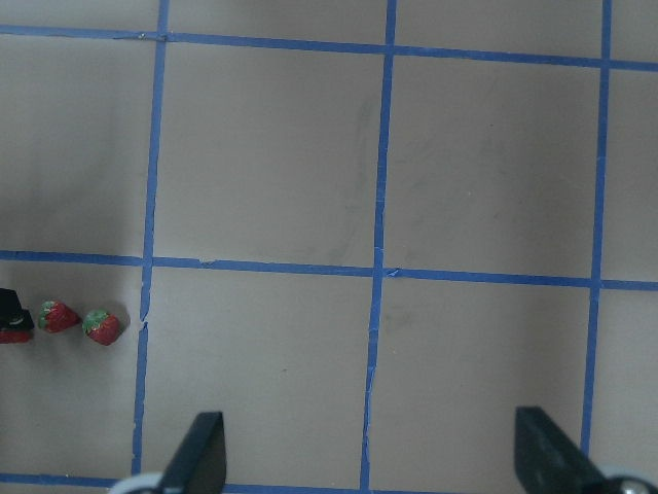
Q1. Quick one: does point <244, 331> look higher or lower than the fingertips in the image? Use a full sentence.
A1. Point <244, 331> is higher in the image.

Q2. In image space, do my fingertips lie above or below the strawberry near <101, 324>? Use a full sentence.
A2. In the picture, the fingertips are below the strawberry near <101, 324>.

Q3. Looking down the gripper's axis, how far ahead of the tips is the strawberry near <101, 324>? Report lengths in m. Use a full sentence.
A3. The approach depth from the fingertips to the strawberry near <101, 324> is about 0.306 metres.

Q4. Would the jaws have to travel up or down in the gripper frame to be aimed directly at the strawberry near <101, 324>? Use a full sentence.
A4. For pointing at the strawberry near <101, 324>, the required vertical shift in the gripper frame is down.

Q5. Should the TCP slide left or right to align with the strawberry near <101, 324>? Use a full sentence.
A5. Horizontally, the strawberry near <101, 324> is offset from the gripper to the left.

